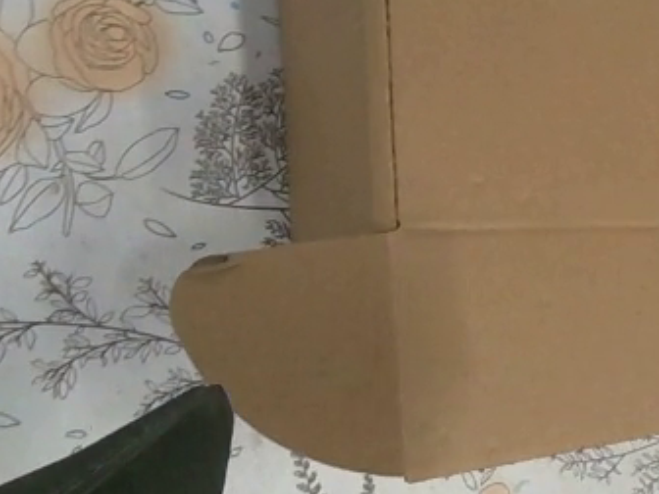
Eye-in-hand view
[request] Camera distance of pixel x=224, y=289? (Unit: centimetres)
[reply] 20.6 cm
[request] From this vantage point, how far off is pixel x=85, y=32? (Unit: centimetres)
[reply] 23.9 cm
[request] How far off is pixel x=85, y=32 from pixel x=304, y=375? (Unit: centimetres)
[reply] 11.0 cm
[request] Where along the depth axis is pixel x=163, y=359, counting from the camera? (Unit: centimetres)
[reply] 24.1 cm
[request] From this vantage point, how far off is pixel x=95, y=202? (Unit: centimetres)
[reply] 23.8 cm
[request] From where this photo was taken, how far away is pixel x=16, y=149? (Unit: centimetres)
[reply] 23.2 cm
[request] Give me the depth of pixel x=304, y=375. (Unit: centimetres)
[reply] 20.0 cm
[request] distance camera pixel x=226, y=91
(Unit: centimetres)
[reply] 25.2 cm
